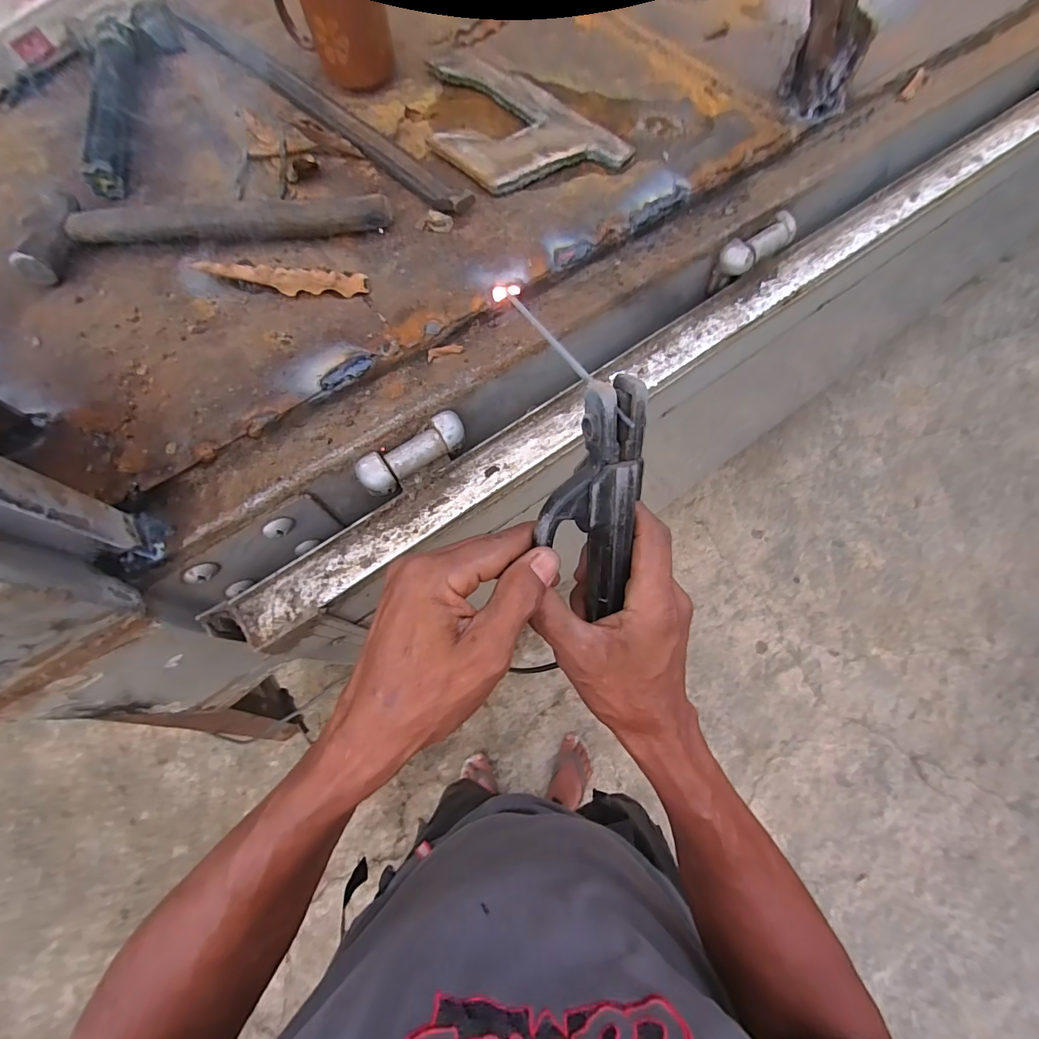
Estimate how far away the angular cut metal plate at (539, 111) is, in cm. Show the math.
Opposite edges: (438, 55), (616, 170)
True span ≈ 19.9 cm
Span in pixels = √((616 - 438)² + (170 - 55)²) = 212 px
Focal length ≈ 450 px
Distance from the camera = focal length × true span / span in pixels = 450 × 19.9 / 212 = 42.2 cm
